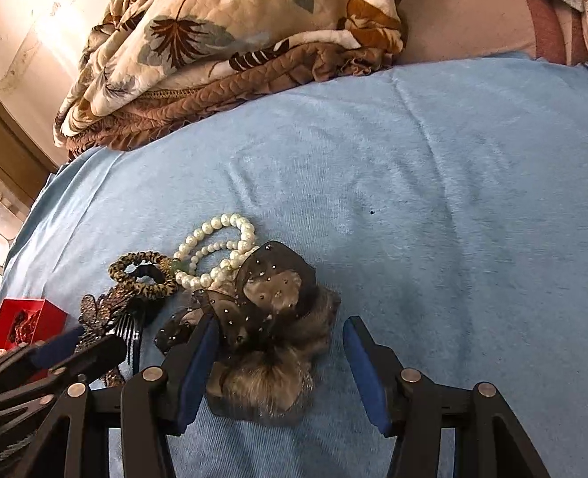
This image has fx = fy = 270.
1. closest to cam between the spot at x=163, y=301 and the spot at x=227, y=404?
spot at x=227, y=404
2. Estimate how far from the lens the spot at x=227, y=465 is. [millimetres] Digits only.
108
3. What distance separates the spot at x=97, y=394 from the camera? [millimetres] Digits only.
57
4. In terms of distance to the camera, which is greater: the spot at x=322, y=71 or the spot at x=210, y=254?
spot at x=322, y=71
